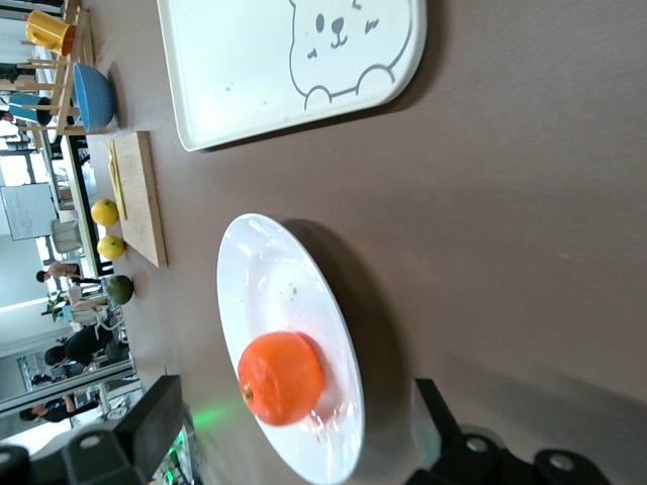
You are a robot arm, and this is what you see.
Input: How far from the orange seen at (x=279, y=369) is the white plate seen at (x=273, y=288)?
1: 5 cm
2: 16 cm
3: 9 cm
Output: 3
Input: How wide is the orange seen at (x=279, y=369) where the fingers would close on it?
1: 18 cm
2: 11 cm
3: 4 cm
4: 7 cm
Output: 4
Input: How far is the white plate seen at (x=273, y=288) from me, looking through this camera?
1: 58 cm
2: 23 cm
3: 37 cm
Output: 3
